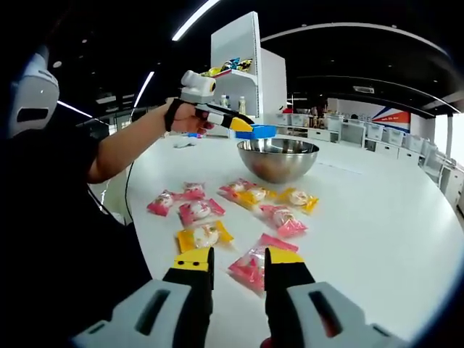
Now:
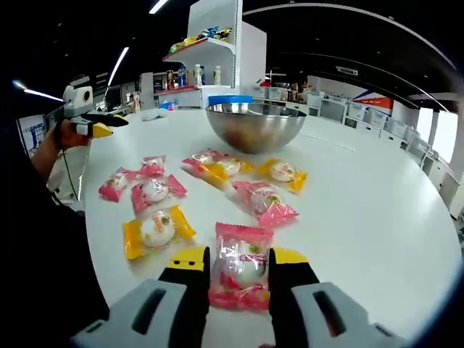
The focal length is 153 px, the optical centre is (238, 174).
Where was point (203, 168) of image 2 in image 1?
[237, 195]
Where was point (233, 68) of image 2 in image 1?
[256, 98]
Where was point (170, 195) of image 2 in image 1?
[212, 213]
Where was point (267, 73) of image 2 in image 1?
[289, 98]
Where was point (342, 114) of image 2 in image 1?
[361, 137]
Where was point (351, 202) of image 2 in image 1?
[353, 220]
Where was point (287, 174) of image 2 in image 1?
[301, 199]
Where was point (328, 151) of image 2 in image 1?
[340, 177]
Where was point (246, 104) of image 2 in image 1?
[270, 140]
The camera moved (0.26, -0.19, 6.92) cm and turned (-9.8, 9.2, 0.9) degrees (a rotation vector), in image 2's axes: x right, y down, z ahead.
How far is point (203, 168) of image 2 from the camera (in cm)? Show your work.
Match in image 1: (237, 195)
Lens distortion: small
Without the rotation = (237, 195) rotated by (9.8, -9.2, -0.9) degrees = (212, 169)
Shift in x = 212 − 203 = 9 px, too small to triangulate
Estimated depth ≈ 22.4 cm
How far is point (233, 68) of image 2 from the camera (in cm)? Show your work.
Match in image 1: (256, 98)
Lens distortion: too large to triangulate
Estimated depth ≈ 101.4 cm
